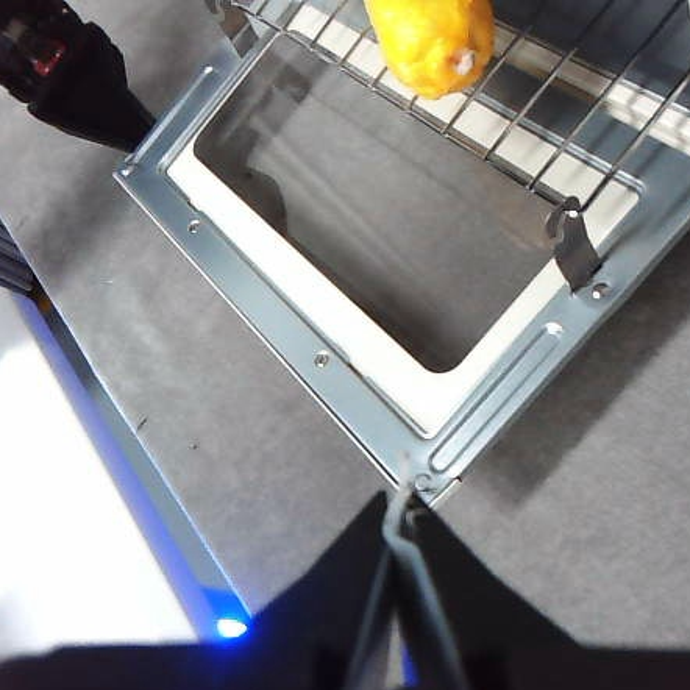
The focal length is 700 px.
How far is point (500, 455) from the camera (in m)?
0.304
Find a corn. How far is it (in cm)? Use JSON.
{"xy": [431, 39], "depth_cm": 24.3}
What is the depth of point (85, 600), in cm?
38.7
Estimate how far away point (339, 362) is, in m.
0.304
